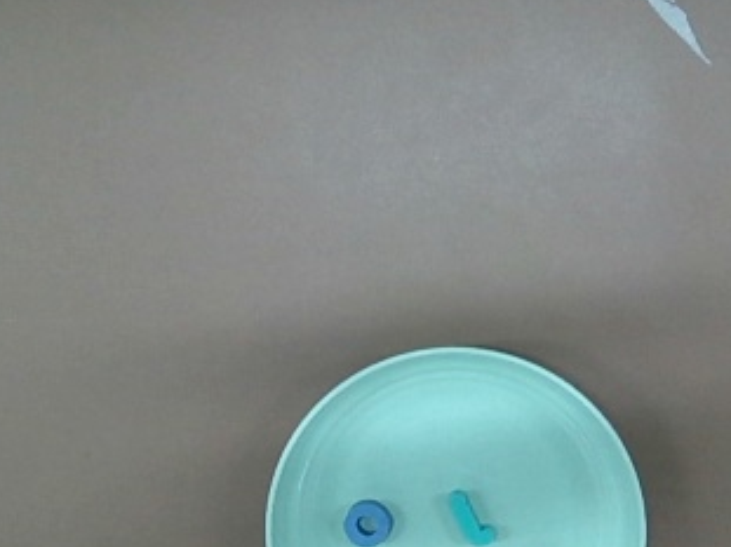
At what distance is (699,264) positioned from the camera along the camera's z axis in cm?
46.7

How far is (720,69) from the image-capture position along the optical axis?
45.8 cm

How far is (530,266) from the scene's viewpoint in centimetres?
47.9

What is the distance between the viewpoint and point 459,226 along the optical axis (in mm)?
483

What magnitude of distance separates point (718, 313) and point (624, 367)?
0.06 metres

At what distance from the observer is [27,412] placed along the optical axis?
523mm

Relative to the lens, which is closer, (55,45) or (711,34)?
(711,34)

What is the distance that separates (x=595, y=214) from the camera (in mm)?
473

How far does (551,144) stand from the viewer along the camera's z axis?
473 millimetres

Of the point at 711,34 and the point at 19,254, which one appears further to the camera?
the point at 19,254

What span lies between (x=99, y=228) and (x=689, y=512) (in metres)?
0.35

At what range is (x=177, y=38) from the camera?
495mm

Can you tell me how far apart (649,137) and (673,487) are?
0.617 ft

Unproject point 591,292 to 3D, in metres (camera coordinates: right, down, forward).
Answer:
(0.120, 0.010, 0.476)

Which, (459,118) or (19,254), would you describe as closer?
(459,118)

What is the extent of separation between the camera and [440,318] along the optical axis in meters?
0.49

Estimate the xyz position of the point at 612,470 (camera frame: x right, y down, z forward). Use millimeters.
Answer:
(129, 103, 464)

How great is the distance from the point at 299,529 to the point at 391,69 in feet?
0.82

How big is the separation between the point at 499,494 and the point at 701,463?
0.11 meters

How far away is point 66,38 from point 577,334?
315 millimetres

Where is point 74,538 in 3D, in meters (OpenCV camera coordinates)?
(-0.161, 0.149, 0.525)
